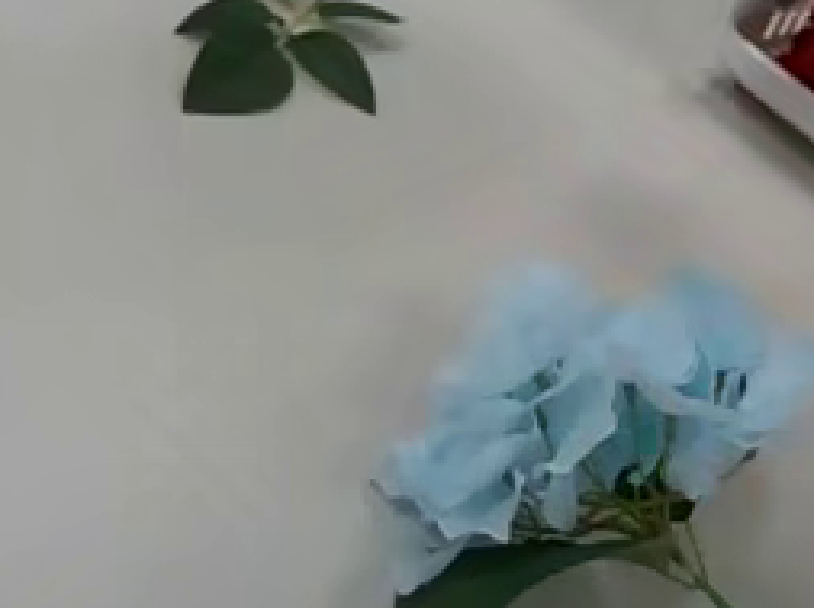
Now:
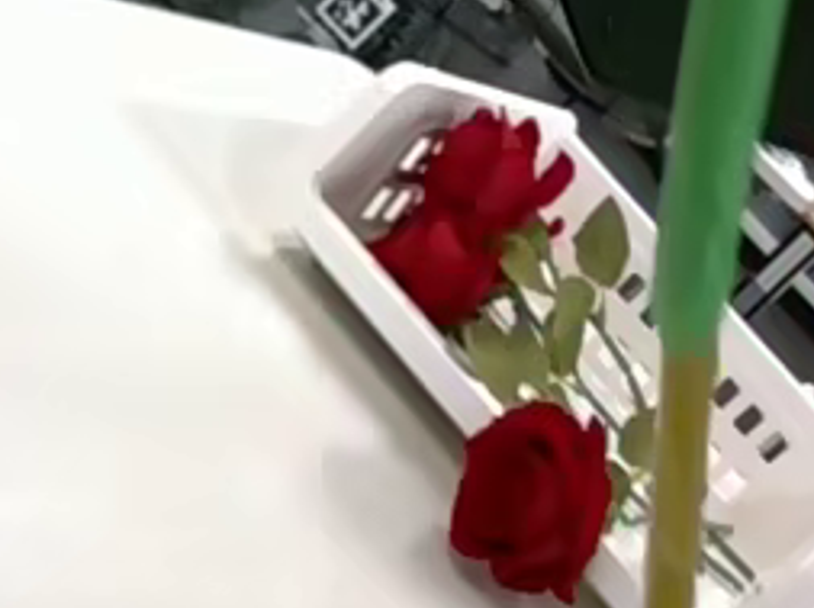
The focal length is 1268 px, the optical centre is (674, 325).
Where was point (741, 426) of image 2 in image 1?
out of view
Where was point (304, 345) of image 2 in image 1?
[752, 155]
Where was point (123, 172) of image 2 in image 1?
[588, 45]
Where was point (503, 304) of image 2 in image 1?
out of view
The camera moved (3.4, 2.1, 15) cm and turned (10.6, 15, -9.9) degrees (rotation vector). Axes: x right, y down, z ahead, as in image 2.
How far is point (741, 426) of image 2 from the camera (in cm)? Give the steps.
Same point in image 1: out of view, so can't triangulate
Estimated depth ≈ 88.3 cm
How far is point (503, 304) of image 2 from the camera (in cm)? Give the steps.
Same point in image 1: out of view, so can't triangulate
Estimated depth ≈ 73.9 cm
